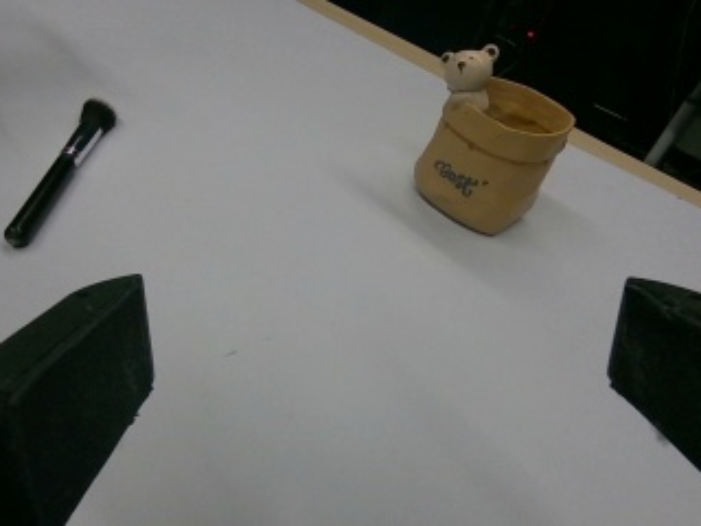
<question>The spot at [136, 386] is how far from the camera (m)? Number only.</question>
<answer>0.08</answer>
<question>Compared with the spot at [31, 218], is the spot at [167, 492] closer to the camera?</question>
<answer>yes</answer>
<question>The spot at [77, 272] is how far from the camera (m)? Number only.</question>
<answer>0.24</answer>
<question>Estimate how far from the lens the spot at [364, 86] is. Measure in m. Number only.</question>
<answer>0.47</answer>
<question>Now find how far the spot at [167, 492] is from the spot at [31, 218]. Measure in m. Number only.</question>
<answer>0.17</answer>
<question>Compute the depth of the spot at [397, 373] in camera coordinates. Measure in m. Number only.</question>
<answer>0.23</answer>
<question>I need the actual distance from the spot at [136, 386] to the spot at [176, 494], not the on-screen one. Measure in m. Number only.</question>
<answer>0.12</answer>
